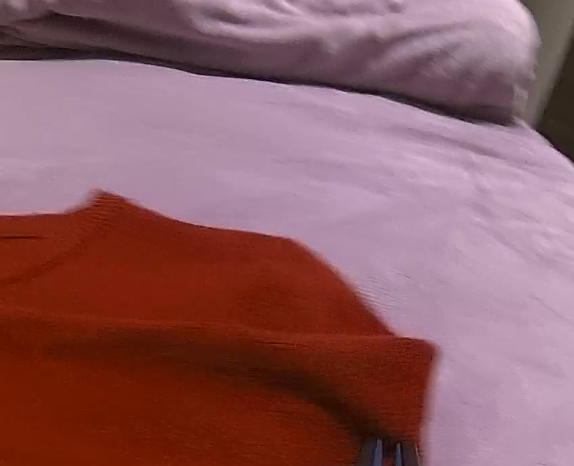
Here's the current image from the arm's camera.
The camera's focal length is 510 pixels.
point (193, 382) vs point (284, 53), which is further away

point (284, 53)

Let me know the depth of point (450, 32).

approximately 63 cm

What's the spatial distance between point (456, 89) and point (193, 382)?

approximately 61 cm

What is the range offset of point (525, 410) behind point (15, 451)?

approximately 5 cm

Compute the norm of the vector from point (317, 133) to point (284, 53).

approximately 23 cm

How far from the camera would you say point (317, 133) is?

approximately 45 cm

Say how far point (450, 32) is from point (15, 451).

approximately 67 cm

